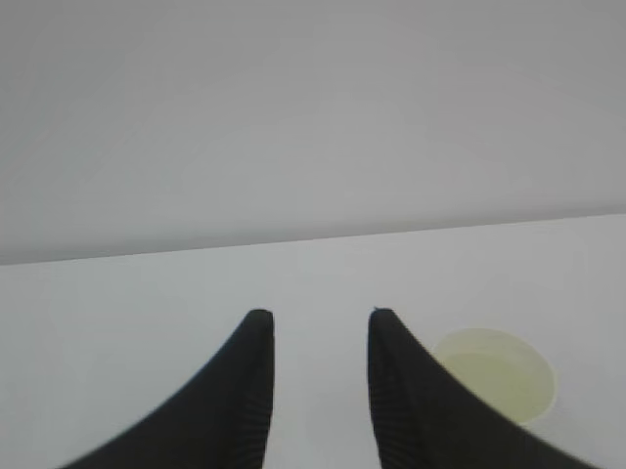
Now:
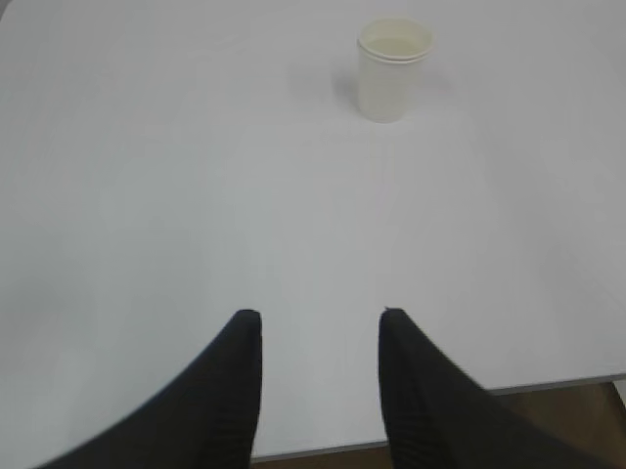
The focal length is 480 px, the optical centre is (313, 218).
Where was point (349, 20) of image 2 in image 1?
[372, 286]
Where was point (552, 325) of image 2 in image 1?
out of view
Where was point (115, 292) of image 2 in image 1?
out of view
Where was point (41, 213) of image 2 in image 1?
out of view
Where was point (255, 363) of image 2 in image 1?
on the gripper
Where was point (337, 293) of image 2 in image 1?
out of view
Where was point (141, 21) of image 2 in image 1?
[82, 308]
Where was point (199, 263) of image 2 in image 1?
out of view
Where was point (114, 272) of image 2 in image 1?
out of view
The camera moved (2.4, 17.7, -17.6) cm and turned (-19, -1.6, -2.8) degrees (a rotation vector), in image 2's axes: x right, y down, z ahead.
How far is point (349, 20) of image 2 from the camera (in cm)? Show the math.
In image 1: (372, 286)
Lens distortion: small
Without the rotation = (372, 286) rotated by (19, 1.6, 2.8) degrees = (387, 128)
Disparity in y = 128 - 20 = 108 px
Pixels from centre = 128 - 218 = -90 px
Depth = (focal length * move down - pixels from centre * move ahead) / disparity = (480 * 17.7 - (-90) * (-17.6)) / 108 = (8496 - 1584) / 108 = 6912 / 108 = 64.0 cm
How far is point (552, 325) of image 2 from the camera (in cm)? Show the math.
In image 1: out of view, so can't triangulate
Depth by eye ~ 37.5 cm
